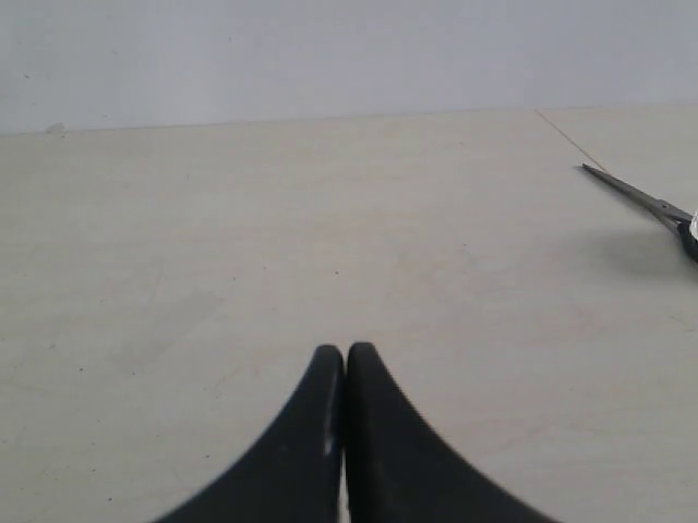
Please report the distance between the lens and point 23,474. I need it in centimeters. Maybe 29.0cm.
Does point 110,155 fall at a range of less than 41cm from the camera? nope
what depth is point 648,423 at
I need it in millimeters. Close to 322mm.
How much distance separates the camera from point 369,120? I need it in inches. I'd estimate 27.5in.
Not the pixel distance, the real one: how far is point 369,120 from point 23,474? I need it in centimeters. About 53.4cm.
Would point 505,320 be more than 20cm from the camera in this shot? yep
